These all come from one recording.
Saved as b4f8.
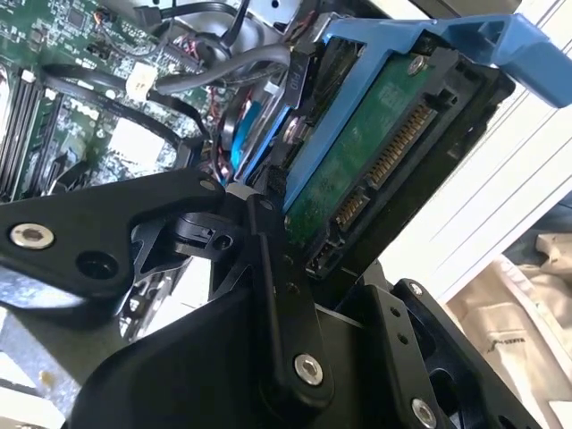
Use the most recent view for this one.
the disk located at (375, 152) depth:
9.9 cm.
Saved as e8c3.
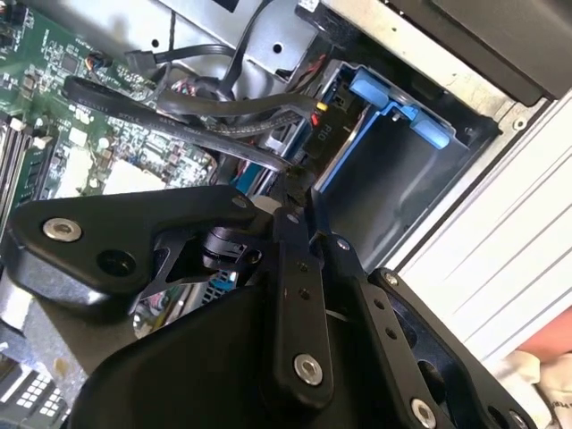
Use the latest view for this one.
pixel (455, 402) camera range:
8.3 cm.
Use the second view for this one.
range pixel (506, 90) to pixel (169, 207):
12.7 cm.
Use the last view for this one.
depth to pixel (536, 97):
13.0 cm.
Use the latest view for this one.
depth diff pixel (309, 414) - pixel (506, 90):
-7.0 cm.
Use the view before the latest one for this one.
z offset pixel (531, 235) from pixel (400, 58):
67.1 cm.
